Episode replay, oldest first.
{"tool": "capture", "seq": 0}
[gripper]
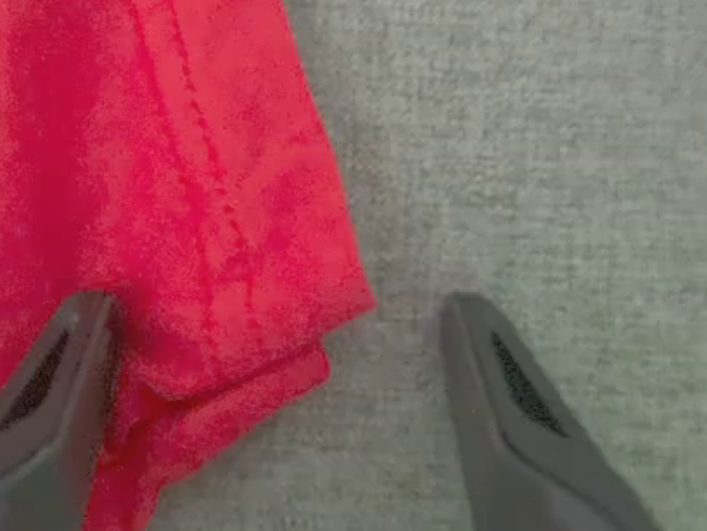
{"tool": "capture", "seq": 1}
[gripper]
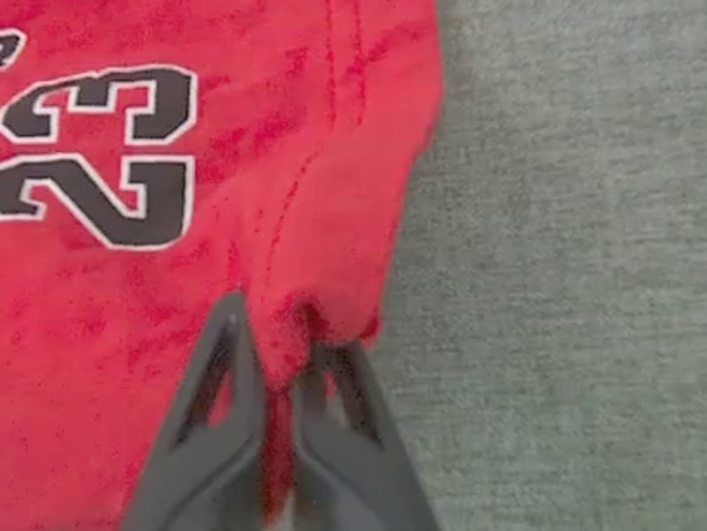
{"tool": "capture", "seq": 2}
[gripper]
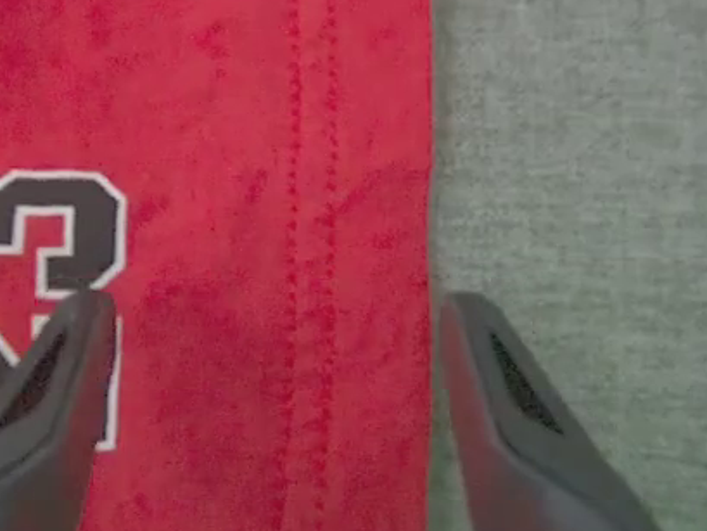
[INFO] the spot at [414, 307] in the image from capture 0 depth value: 10.6 centimetres.
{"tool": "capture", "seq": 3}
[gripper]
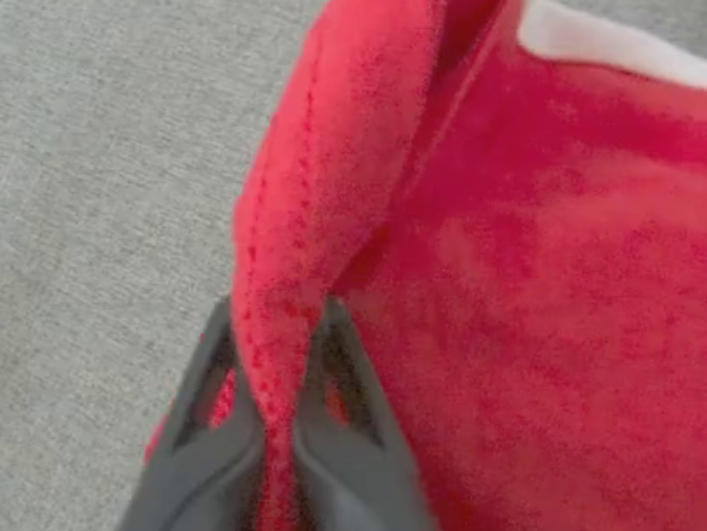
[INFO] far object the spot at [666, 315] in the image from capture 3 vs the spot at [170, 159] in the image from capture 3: The spot at [170, 159] in the image from capture 3.
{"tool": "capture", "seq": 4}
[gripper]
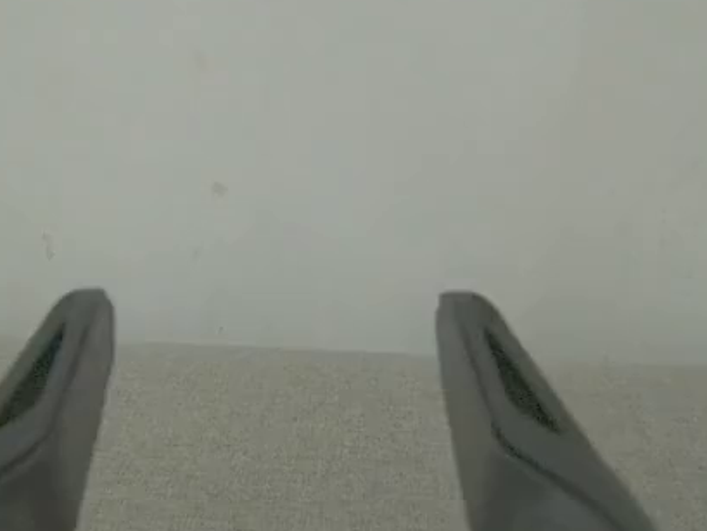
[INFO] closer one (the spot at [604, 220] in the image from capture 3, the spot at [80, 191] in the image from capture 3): The spot at [604, 220] in the image from capture 3.
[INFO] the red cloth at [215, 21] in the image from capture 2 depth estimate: 11.7 centimetres.
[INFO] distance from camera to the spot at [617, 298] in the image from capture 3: 15.7 centimetres.
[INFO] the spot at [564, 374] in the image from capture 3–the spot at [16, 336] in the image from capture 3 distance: 15.6 centimetres.
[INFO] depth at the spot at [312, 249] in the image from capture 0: 10.1 centimetres.
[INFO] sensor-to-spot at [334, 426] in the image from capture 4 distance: 39.4 centimetres.
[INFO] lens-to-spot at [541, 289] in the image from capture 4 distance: 59.4 centimetres.
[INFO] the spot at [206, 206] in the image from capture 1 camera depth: 13.1 centimetres.
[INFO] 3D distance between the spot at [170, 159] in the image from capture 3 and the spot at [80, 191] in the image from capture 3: 3.1 centimetres.
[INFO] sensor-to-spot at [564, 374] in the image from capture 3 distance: 15.7 centimetres.
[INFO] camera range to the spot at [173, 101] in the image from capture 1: 13.8 centimetres.
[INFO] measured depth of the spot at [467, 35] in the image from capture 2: 12.2 centimetres.
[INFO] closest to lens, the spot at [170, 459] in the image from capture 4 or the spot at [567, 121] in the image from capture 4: The spot at [170, 459] in the image from capture 4.
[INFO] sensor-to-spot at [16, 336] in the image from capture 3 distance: 23.7 centimetres.
